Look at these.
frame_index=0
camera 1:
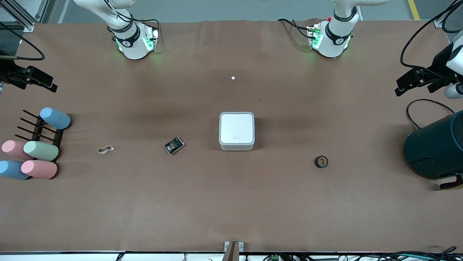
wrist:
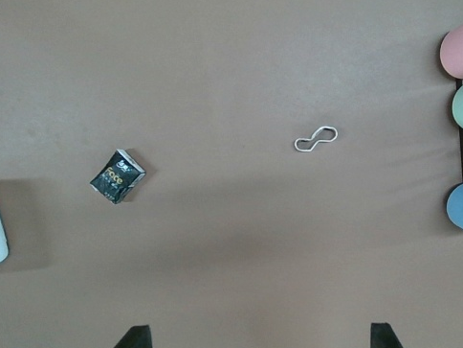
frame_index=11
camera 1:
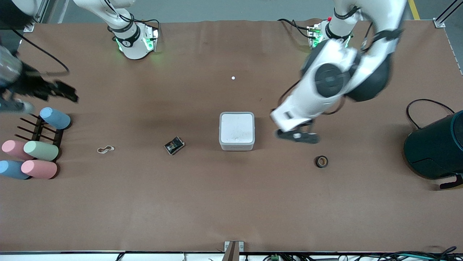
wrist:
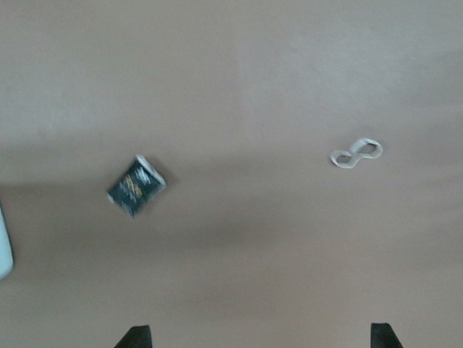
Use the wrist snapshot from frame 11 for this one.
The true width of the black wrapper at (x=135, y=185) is 5.2 cm.
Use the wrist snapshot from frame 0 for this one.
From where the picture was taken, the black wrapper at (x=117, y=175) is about 57.7 cm away.
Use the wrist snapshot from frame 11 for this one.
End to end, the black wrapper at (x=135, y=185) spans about 7.7 cm.
